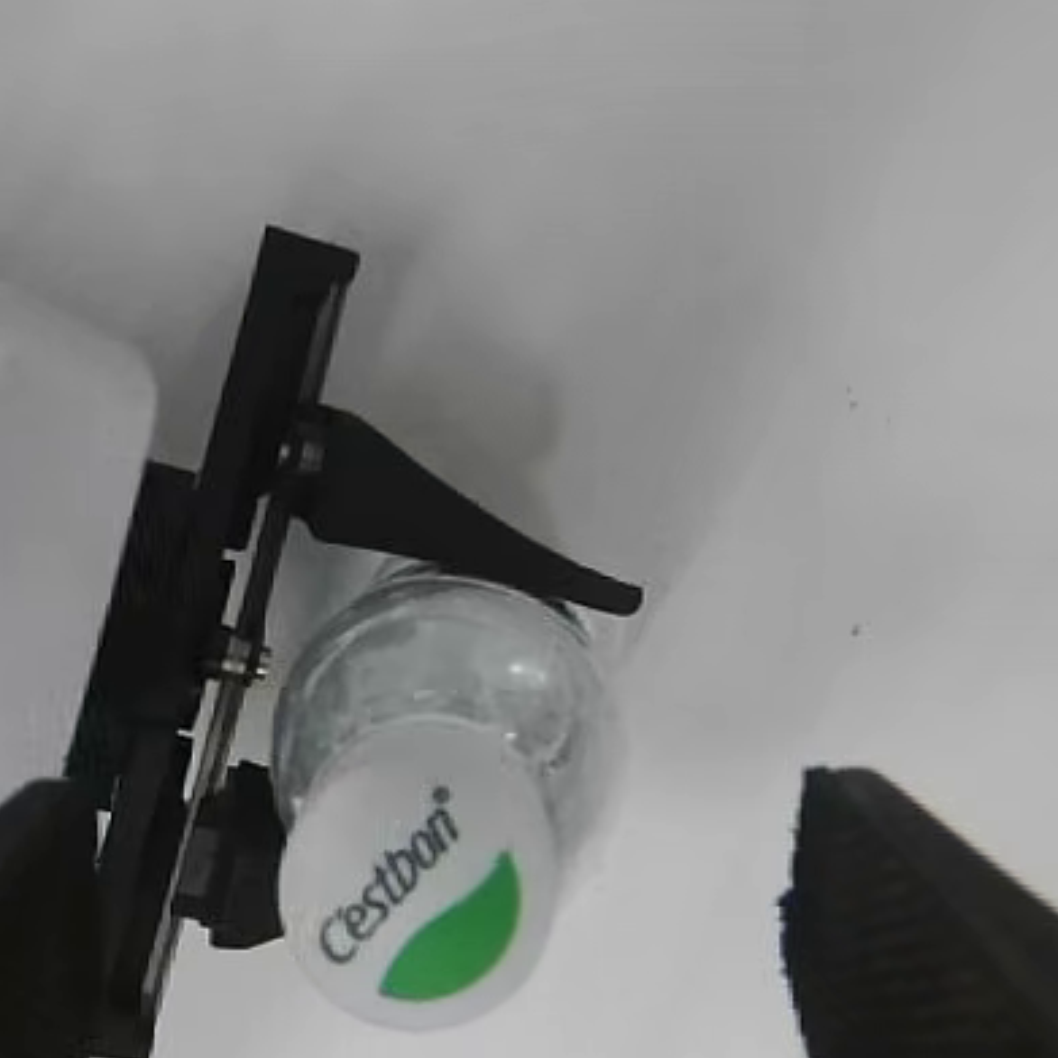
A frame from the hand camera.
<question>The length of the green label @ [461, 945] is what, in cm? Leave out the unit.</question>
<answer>1.8</answer>
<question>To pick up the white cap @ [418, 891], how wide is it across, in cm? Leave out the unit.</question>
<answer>3.1</answer>
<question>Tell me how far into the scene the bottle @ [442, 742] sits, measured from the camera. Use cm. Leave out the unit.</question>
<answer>15.5</answer>
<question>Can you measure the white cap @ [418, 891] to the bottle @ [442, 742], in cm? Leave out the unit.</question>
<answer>1.7</answer>
